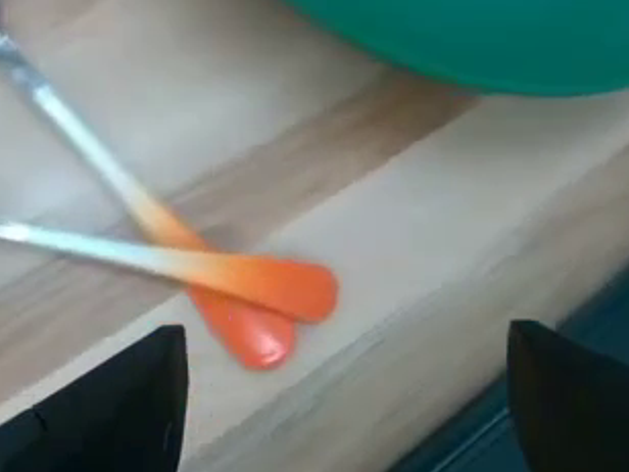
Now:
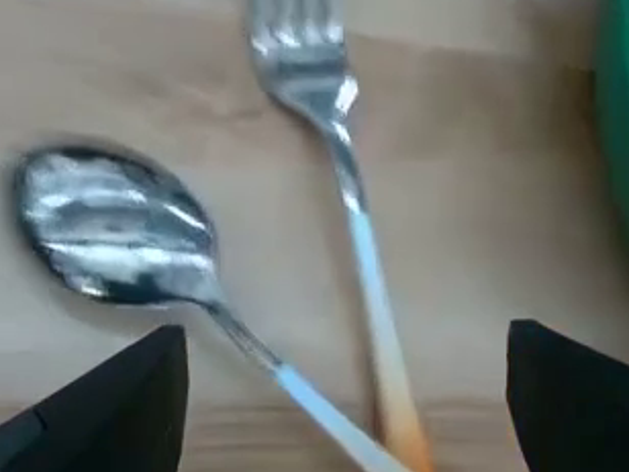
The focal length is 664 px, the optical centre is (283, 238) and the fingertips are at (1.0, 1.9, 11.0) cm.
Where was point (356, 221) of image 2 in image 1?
[42, 96]
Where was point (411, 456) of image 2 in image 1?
[175, 239]
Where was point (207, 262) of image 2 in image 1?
out of view
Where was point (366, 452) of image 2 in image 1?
[131, 253]
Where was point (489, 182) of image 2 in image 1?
out of view
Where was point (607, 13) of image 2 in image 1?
out of view
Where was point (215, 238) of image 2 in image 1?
out of view
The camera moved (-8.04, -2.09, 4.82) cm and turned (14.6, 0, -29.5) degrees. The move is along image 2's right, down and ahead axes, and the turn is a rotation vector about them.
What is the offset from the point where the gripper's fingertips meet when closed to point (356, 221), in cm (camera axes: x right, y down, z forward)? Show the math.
Same point in image 1: (42, 96)
Lens distortion: small
Without the rotation = (42, 96) rotated by (-14.6, 0, 29.5) degrees = (107, 165)
Disparity in x = 107 - 356 = -249 px
Pixels from centre = 107 - 283 = -176 px
Depth = (focal length · move right - pixels from centre · move ahead) / disparity = (664 · (-8.04) - (-176) · 4.82) / (-249) = (-5338.56 - (-848.32)) / (-249) = -4490.24 / (-249) = 18.0 cm
Right of the camera = (x - centre x) · depth / focal length = (356 - 283) · 18.0 / 664 = 2.0 cm
Down from the camera = (y - centre y) · depth / focal length = (221 - 238) · 18.0 / 664 = -0.5 cm
From the fingertips = (right, down, depth) - fingertips = (2.0, -0.5, 18.0) - (1.0, 1.9, 11.0) = (1.0, -2.4, 7.0) cm
If I closed now, would that point be between the fingertips? no
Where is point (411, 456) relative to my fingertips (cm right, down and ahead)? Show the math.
Same point in image 1: (175, 239)
Lens distortion: small
Without the rotation = (175, 239) rotated by (-14.6, 0, 29.5) degrees = (143, 349)
Disparity in x = 143 - 411 = -268 px
Pixels from centre = 143 - 283 = -140 px
Depth = (focal length · move right - pixels from centre · move ahead) / disparity = (664 · (-8.04) - (-140) · 4.82) / (-268) = (-5338.56 - (-674.8)) / (-268) = -4663.76 / (-268) = 17.4 cm
Right of the camera = (x - centre x) · depth / focal length = (411 - 283) · 17.4 / 664 = 3.4 cm
Down from the camera = (y - centre y) · depth / focal length = (456 - 238) · 17.4 / 664 = 5.7 cm
From the fingertips = (right, down, depth) - fingertips = (3.4, 5.7, 17.4) - (1.0, 1.9, 11.0) = (2.4, 3.8, 6.4) cm
If I closed now, would that point be between the fingertips? no
